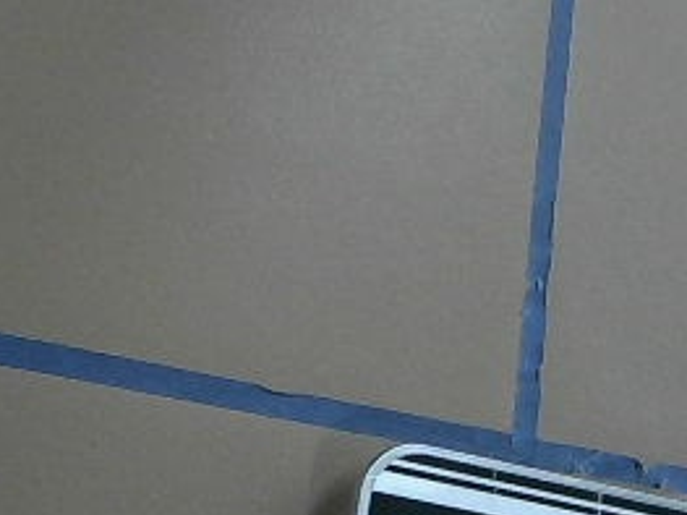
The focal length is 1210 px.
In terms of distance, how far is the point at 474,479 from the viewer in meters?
0.412

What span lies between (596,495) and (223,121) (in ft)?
0.600

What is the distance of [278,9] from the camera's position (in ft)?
1.408

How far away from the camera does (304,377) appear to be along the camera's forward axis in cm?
41.1

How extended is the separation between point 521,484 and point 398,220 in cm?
10.1

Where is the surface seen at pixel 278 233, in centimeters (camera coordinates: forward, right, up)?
(41.6, -2.2, 0.8)

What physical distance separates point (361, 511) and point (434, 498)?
0.087 feet

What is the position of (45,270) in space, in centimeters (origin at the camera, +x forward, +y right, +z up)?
(38.2, -9.5, -0.4)

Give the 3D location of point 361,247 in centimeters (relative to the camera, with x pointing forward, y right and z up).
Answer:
(42.8, 0.6, 0.4)

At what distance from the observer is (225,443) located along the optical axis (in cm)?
39.7

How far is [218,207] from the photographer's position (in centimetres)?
40.8

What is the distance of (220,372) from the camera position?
40.0 cm

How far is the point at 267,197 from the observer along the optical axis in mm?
416

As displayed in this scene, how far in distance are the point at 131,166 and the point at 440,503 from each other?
0.496ft

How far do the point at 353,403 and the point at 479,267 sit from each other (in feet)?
0.233

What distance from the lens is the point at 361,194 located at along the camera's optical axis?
43.1 cm

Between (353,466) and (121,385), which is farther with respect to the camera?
(353,466)

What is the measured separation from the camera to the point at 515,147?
1.510ft

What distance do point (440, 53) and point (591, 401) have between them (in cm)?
14.0
